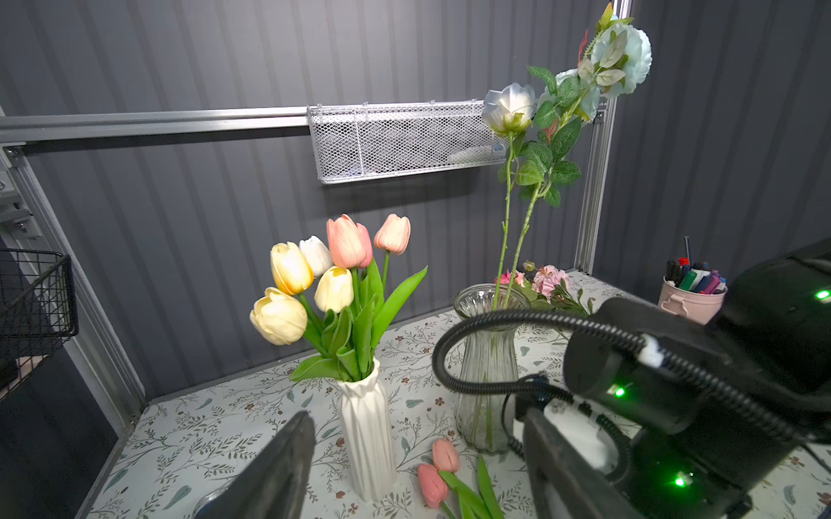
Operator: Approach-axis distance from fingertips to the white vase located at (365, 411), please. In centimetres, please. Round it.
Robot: 16 cm
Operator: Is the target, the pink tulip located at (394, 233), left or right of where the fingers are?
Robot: Left
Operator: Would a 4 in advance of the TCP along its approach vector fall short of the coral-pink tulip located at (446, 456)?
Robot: Yes
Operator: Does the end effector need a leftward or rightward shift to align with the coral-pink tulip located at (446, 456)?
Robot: Right
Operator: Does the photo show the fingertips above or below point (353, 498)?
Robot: Above
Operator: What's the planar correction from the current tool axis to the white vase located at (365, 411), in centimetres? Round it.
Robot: Left 6 cm, then down 21 cm
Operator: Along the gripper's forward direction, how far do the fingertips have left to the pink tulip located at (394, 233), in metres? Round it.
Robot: 0.23 m
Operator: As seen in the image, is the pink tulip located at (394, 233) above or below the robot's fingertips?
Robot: Above
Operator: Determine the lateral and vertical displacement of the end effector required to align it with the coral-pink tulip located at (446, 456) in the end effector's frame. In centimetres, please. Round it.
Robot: Right 4 cm, then down 30 cm
